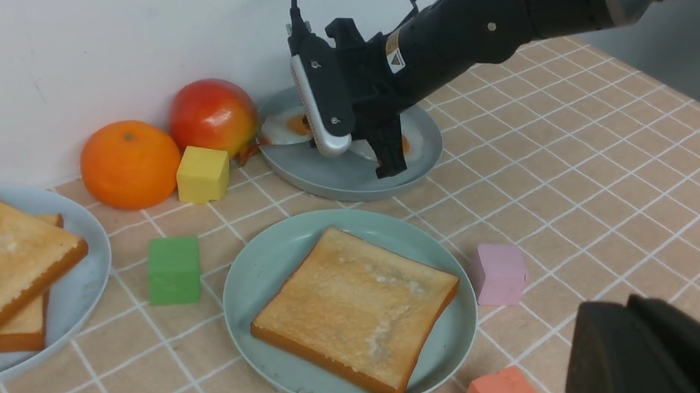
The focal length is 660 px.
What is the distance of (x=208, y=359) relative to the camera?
46.0 cm

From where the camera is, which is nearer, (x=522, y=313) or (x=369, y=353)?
(x=369, y=353)

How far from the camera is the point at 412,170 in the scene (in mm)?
636

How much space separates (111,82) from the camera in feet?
1.838

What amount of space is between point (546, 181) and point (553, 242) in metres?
0.088

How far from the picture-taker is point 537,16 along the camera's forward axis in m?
0.431

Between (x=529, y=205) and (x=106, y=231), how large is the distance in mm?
377

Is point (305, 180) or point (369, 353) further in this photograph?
point (305, 180)

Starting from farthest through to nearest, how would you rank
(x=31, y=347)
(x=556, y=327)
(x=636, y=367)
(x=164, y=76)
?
(x=164, y=76) > (x=556, y=327) > (x=31, y=347) > (x=636, y=367)

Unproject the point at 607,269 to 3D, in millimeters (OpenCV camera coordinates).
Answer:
(223, 64, 569)

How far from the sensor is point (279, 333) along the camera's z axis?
0.458 m

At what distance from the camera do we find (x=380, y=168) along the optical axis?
0.585 m

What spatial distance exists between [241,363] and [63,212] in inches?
7.73

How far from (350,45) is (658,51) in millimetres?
903

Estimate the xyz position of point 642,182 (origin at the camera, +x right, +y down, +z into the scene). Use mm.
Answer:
(300, -15, 672)

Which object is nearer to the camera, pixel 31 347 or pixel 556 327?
pixel 31 347

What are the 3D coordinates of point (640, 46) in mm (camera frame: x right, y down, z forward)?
(511, -265, 1150)

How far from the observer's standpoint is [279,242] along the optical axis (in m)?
0.539

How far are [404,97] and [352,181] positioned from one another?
11.6cm

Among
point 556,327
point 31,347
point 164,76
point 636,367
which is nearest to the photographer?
point 636,367

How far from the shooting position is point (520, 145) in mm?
699

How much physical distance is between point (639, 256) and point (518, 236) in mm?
108

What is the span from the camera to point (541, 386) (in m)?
0.471
